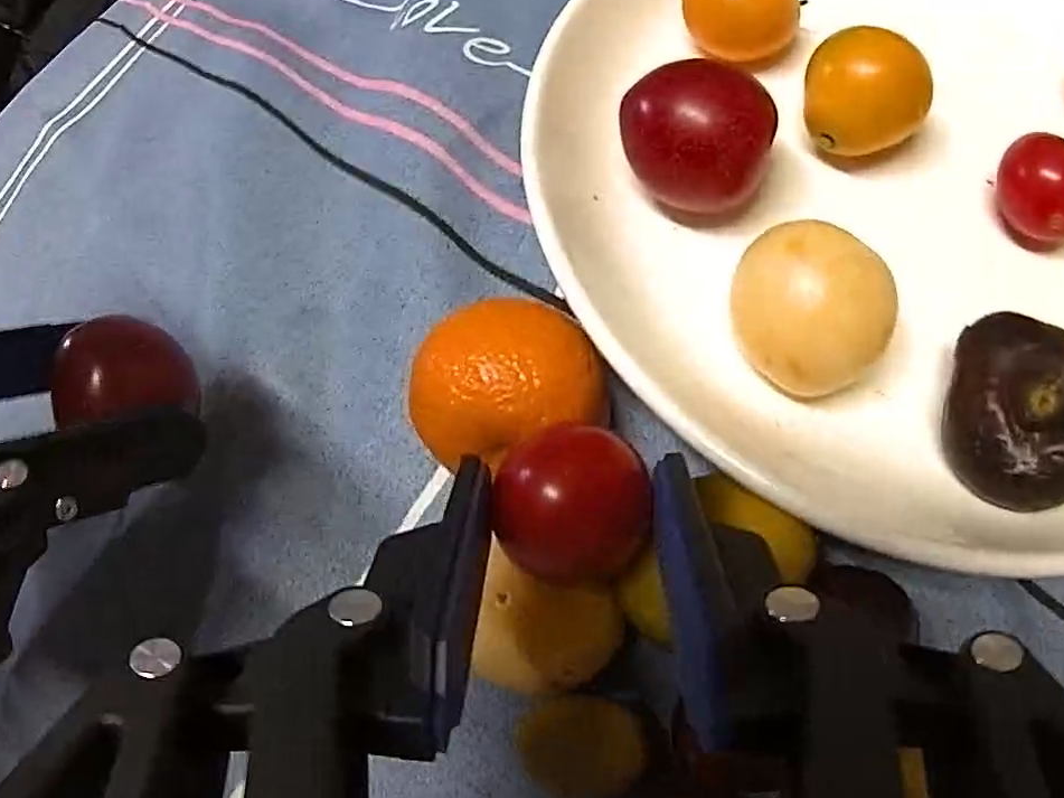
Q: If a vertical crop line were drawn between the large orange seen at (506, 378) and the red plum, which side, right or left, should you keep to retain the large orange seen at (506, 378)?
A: Left
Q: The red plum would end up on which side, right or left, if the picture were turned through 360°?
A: Right
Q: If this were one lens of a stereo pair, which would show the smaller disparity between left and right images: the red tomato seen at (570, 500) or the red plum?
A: The red plum
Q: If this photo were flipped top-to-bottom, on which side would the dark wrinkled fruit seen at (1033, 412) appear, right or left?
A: Right
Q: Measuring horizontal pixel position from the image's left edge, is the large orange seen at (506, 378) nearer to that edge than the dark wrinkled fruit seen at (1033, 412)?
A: Yes
